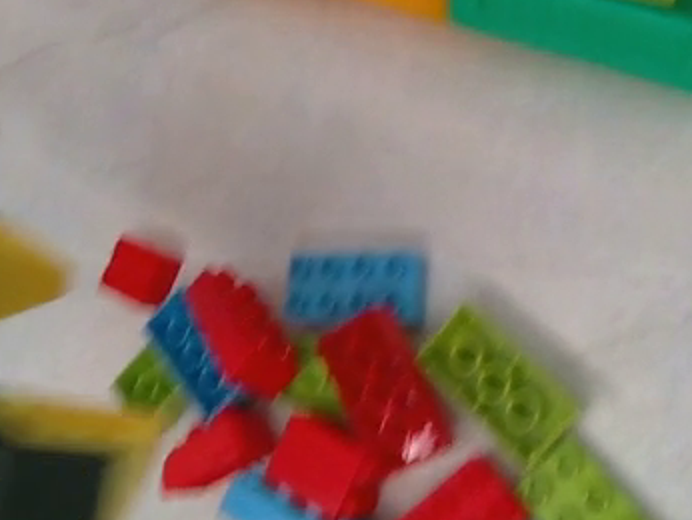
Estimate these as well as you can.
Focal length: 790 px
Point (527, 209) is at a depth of 35.0 centimetres.
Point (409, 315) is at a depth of 34.5 centimetres.
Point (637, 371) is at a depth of 31.8 centimetres.
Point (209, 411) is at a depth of 37.2 centimetres.
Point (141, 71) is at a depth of 46.8 centimetres.
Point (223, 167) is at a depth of 42.6 centimetres.
